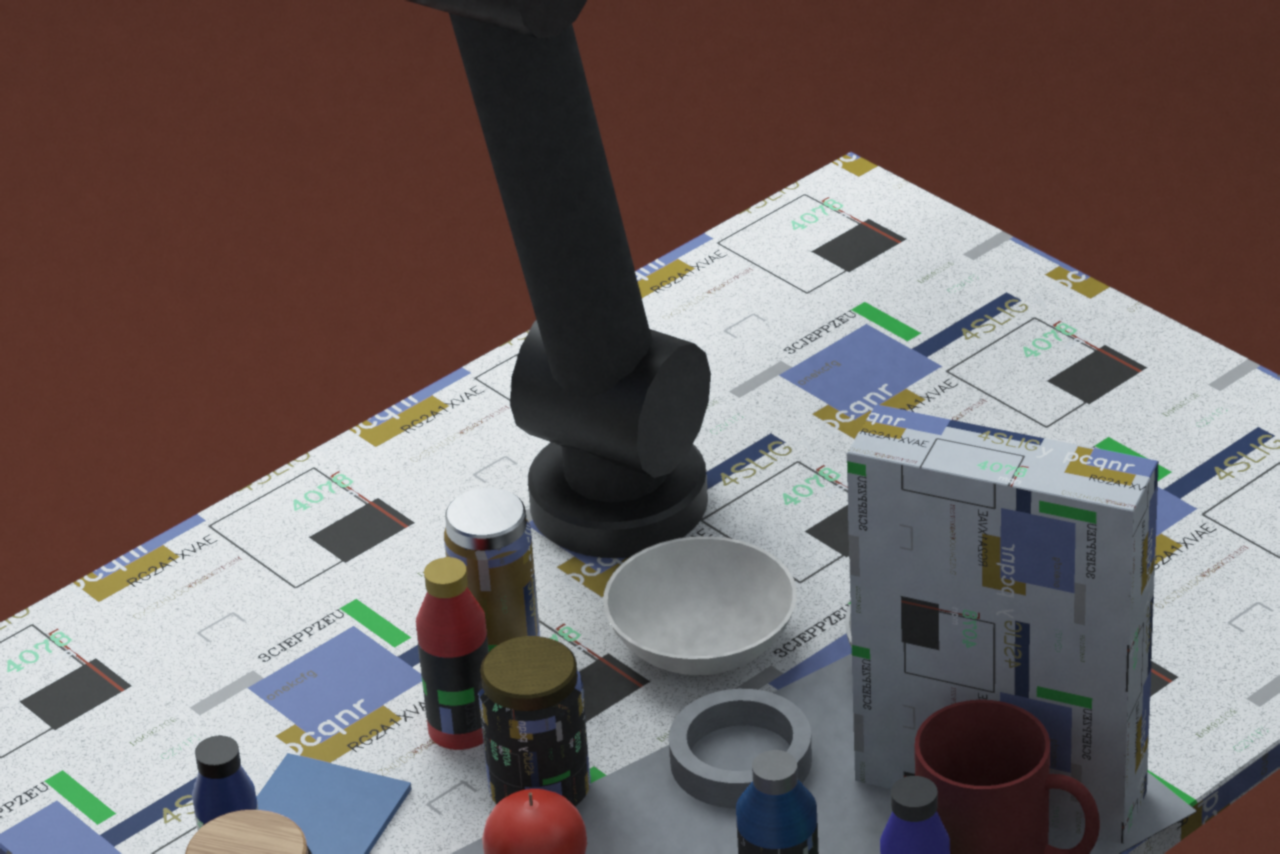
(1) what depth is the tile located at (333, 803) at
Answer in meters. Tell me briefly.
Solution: Close to 2.67 metres.
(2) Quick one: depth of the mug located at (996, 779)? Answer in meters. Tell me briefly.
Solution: I'd say 2.59 metres.
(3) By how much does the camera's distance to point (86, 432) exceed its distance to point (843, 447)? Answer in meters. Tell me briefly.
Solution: Something like 1.68 metres.
